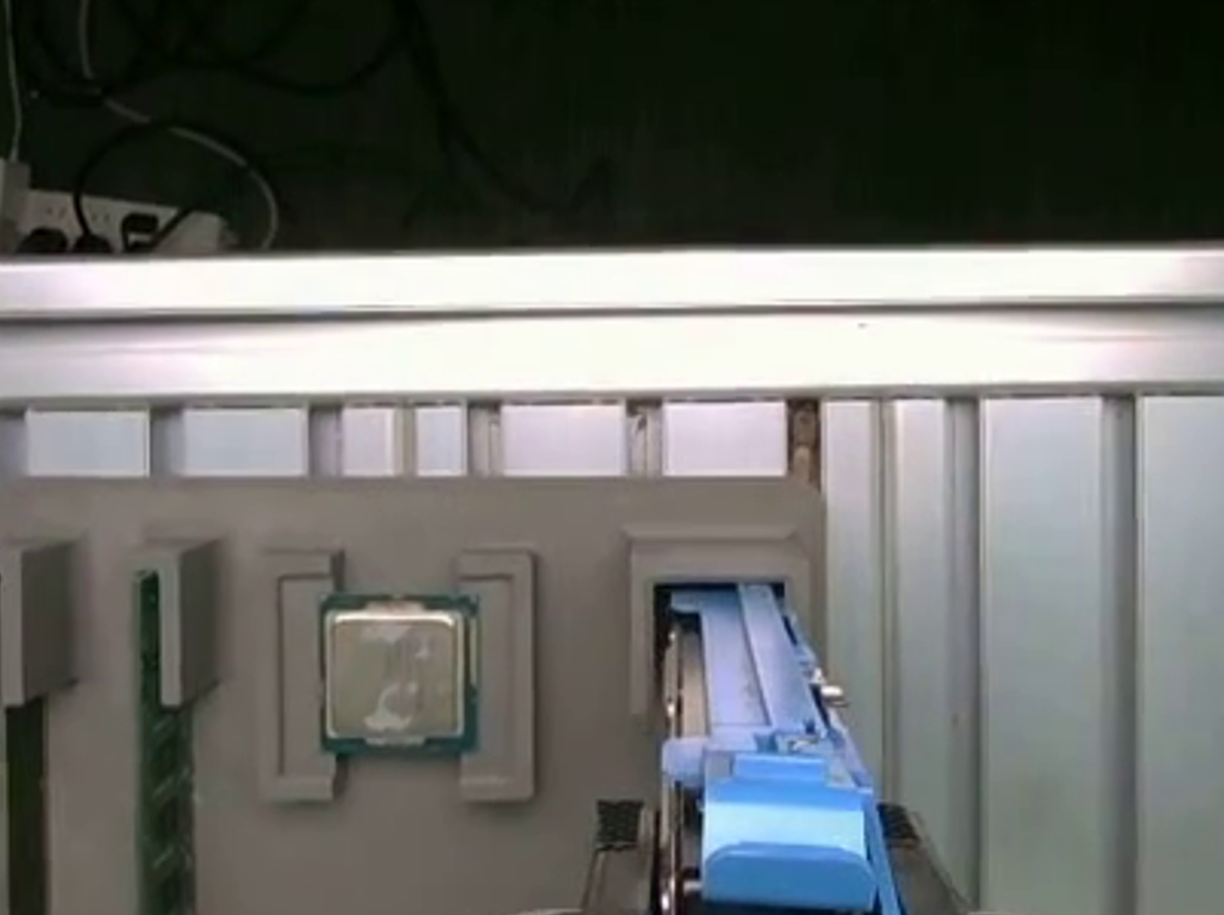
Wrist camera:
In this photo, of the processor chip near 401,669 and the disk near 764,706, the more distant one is the processor chip.
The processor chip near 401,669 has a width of 4 cm.
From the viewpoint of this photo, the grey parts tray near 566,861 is 29 cm away.
